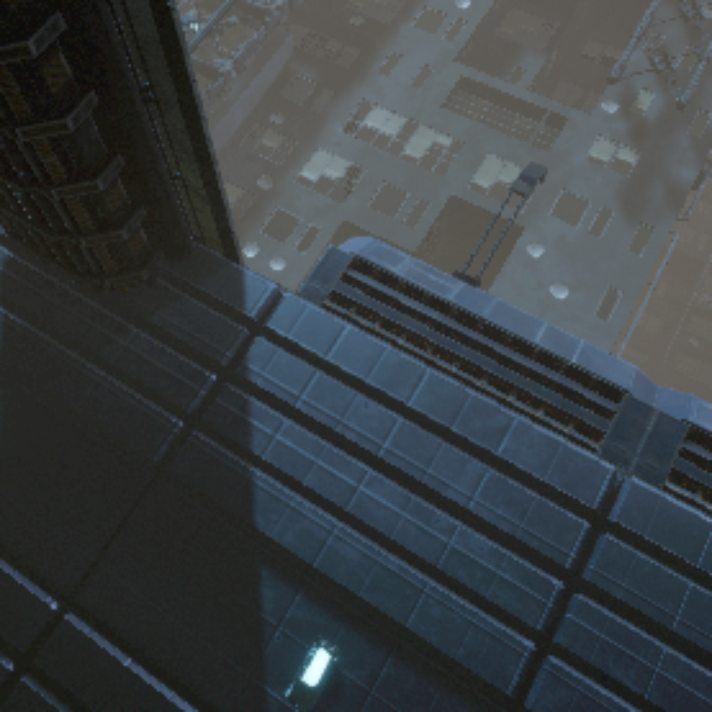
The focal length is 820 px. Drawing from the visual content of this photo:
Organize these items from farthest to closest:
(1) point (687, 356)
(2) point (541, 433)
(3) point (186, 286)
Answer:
(1) point (687, 356)
(3) point (186, 286)
(2) point (541, 433)

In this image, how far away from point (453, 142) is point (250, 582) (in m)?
23.9

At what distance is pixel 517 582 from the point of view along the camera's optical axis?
12268mm

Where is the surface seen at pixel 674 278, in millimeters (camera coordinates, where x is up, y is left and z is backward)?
(5940, -22498, -61277)

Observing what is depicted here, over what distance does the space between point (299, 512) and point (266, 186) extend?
2117 cm

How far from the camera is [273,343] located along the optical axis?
45.4 ft

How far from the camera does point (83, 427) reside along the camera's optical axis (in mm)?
13285

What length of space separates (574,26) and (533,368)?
3003cm

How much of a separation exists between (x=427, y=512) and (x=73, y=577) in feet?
17.6

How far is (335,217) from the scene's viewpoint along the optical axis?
3106cm

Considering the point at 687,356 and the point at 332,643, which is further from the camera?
the point at 687,356

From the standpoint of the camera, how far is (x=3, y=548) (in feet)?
41.9

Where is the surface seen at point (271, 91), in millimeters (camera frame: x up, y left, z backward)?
(11260, 3645, -33415)

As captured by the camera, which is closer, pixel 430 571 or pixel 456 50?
pixel 430 571

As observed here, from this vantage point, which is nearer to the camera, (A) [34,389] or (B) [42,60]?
(B) [42,60]

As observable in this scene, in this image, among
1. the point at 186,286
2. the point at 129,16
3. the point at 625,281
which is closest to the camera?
the point at 129,16

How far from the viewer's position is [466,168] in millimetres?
31868

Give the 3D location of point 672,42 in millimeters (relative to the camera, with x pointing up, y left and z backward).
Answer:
(13125, -12935, -34126)

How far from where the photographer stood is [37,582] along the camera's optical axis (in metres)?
12.6

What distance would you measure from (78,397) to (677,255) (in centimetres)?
5372

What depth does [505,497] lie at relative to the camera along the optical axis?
41.7 feet

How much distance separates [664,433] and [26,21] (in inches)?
429

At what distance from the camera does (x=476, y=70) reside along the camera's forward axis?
33697 millimetres
